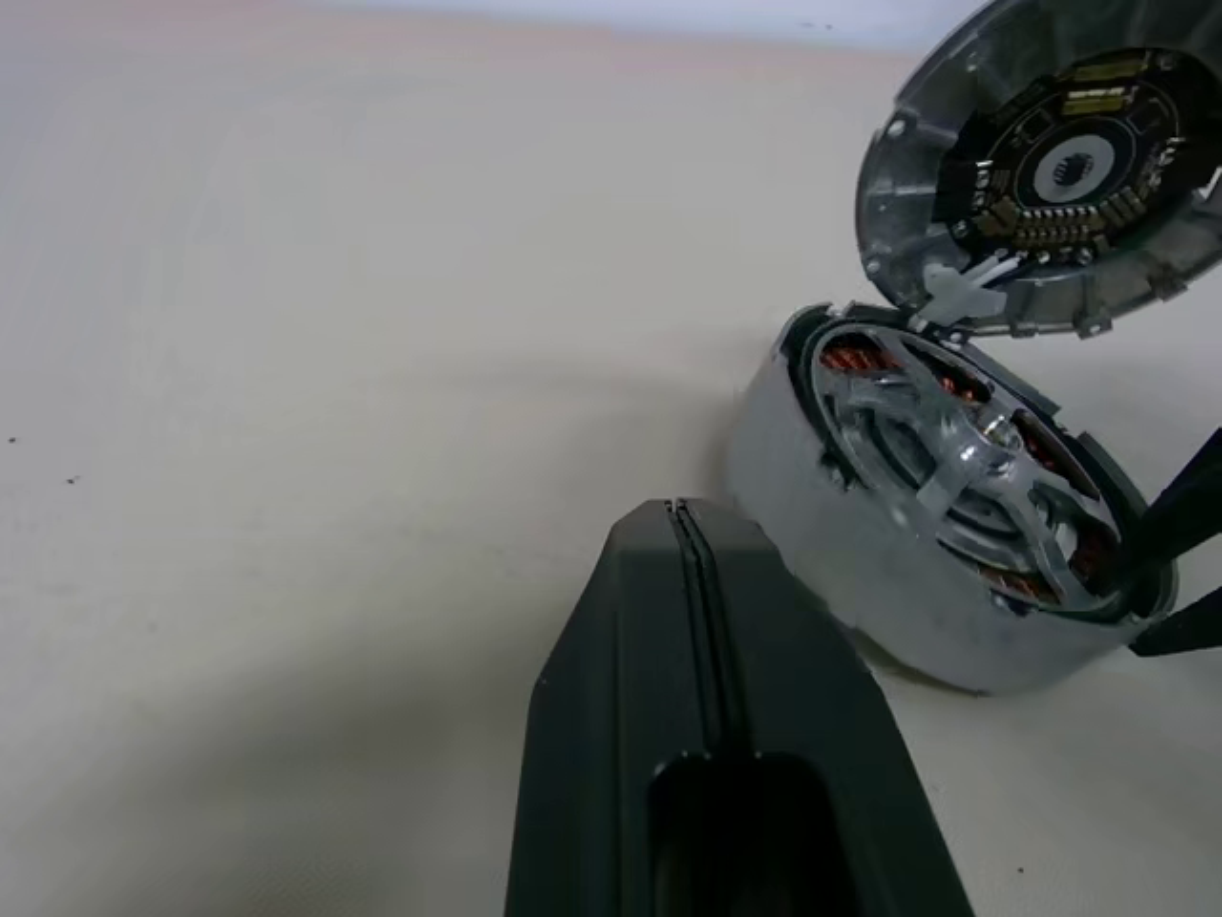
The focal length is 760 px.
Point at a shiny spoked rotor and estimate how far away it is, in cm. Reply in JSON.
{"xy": [951, 449], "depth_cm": 15.8}
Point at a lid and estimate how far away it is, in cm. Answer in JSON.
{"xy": [1037, 199], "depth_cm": 15.8}
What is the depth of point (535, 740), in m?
0.07
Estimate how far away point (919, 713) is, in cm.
14.3
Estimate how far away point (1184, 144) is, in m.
0.15
